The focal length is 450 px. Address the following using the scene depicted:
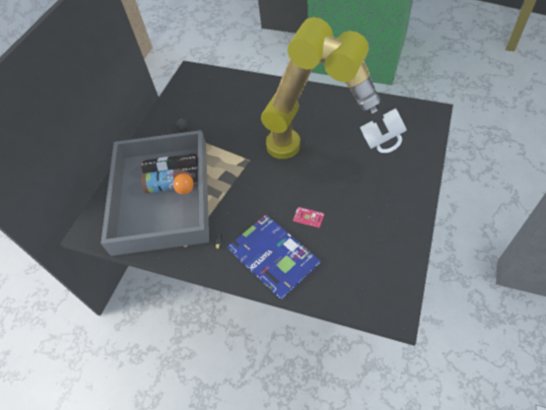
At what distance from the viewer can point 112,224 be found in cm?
139.7

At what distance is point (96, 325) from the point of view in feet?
6.81

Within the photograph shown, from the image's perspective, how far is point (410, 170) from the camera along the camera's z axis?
4.807 ft

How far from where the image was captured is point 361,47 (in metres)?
1.15

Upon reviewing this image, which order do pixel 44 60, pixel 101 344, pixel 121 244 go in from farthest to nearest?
1. pixel 101 344
2. pixel 44 60
3. pixel 121 244

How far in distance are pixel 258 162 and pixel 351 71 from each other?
0.51 meters

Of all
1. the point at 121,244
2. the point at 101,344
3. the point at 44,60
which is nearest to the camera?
the point at 121,244

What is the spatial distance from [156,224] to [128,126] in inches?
28.74

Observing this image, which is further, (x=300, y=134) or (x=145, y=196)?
(x=300, y=134)

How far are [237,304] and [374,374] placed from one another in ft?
2.20

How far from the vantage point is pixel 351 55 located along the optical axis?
3.691 feet

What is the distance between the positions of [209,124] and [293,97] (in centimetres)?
45.5

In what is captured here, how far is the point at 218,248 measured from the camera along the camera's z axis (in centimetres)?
135.8

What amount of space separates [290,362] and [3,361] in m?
1.26

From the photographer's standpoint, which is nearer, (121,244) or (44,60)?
(121,244)

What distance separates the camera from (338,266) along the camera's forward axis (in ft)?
4.25

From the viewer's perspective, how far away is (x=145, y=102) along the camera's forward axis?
2058 millimetres

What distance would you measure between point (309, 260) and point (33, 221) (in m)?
0.98

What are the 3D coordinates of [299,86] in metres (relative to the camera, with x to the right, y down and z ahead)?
(0.075, -0.337, 1.273)

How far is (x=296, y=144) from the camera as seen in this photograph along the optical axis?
5.007 ft

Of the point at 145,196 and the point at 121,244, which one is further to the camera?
the point at 145,196

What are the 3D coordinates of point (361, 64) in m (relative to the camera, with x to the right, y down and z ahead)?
(0.231, -0.368, 1.168)

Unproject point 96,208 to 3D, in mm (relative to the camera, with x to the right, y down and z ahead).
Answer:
(-578, 11, 1489)
